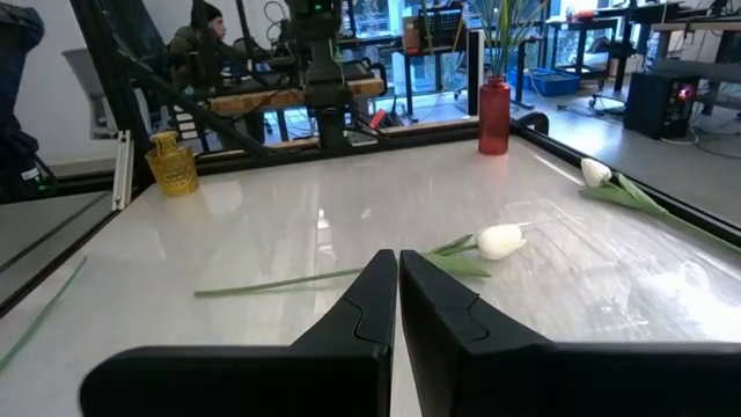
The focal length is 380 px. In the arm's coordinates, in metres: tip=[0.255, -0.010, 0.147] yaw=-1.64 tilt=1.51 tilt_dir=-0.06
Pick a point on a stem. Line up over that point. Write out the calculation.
Stem: pixel (229, 291)
Going straight down, the gripper lands: below the picture
Gap right in the picture ≈ -0.168 m
Gap up in the picture ≈ 0.218 m
Picture right, in the arm's axes = (cos(yaw), sin(yaw)) = (cos(-1.64), sin(-1.64)) = (-0.069, -0.998)
Picture up, in the arm's axes = (-sin(yaw), cos(yaw)) = (0.998, -0.069)
Move = gap right * picture right + gap up * picture up = -0.168 * (-0.069, -0.998) + 0.218 * (0.998, -0.069) = (0.229, 0.153) m
New position = tip + move = (0.255, -0.010) + (0.229, 0.153) = (0.484, 0.143) m
Length of the move = sqrt(0.229^2 + 0.153^2) = 0.275 m
Lined up before moving (within 0.02 m)? 0.275 >= 0.02, so no
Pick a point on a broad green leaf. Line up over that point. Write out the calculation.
Broad green leaf: pixel (456, 265)
Going straight down, the gripper lands: below the picture
Gap right in the picture ≈ 0.060 m
Gap up in the picture ≈ 0.219 m
Picture right, in the arm's axes = (cos(yaw), sin(yaw)) = (cos(-1.64), sin(-1.64)) = (-0.069, -0.998)
Picture up, in the arm's axes = (-sin(yaw), cos(yaw)) = (0.998, -0.069)
Move = gap right * picture right + gap up * picture up = 0.060 * (-0.069, -0.998) + 0.219 * (0.998, -0.069) = (0.214, -0.075) m
New position = tip + move = (0.255, -0.010) + (0.214, -0.075) = (0.469, -0.085) m
Length of the move = sqrt(0.214^2 + (-0.075)^2) = 0.227 m
Lined up before moving (within 0.02 m)? 0.227 >= 0.02, so no
